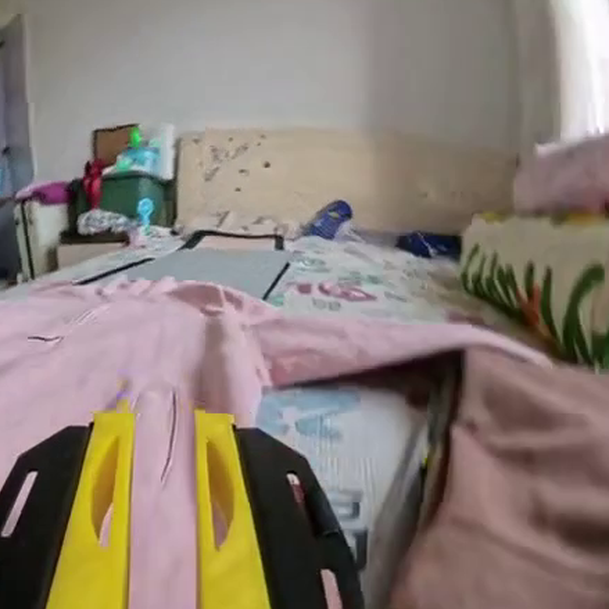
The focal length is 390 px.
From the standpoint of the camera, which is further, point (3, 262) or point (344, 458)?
point (3, 262)

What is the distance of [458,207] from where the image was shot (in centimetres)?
293.9

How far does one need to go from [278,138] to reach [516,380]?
9.480 ft

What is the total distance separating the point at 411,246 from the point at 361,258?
675mm

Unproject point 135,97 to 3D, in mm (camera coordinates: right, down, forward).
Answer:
(-1257, -1849, 3051)

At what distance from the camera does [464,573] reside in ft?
0.618

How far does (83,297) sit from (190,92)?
280.0cm

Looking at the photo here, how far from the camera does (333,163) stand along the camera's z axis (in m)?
2.975

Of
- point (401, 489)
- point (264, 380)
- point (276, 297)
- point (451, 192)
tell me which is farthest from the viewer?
point (451, 192)

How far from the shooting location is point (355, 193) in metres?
2.968

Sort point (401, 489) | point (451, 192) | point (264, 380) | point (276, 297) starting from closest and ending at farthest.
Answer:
point (401, 489)
point (264, 380)
point (276, 297)
point (451, 192)

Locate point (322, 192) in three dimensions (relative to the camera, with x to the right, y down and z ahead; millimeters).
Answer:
(159, -819, 2978)

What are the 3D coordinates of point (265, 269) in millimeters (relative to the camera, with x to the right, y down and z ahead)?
(-134, -124, 1442)

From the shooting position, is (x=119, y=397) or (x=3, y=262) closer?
(x=119, y=397)

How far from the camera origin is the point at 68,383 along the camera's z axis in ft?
1.387

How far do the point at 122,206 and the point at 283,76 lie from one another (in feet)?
5.237

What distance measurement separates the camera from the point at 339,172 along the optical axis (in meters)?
2.974

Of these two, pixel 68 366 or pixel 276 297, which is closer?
pixel 68 366

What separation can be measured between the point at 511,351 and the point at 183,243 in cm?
211.3

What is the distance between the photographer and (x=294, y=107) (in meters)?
2.985

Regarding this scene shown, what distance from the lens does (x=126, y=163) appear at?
277.5 centimetres

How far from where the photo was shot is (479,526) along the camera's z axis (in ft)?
0.733

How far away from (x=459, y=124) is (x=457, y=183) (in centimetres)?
46.2
